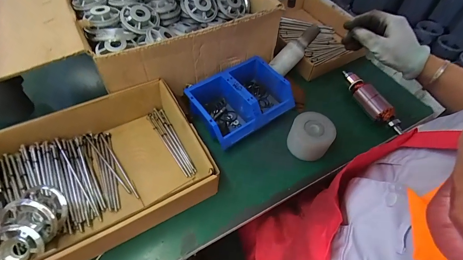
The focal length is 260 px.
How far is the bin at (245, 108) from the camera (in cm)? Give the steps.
Edges: (206, 127), (285, 78)
True span ≈ 21.7 cm
Span in the image = √((285 - 206)² + (127 - 78)²) = 93 px
Depth = focal length × true span / span in the image = 260 × 21.7 / 93 = 60.7 cm
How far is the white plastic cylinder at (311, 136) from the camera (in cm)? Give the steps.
Edges: (287, 136), (336, 136)
True span ≈ 10.4 cm
Span in the image = 336 - 287 = 49 px
Depth = focal length × true span / span in the image = 260 × 10.4 / 49 = 55.2 cm
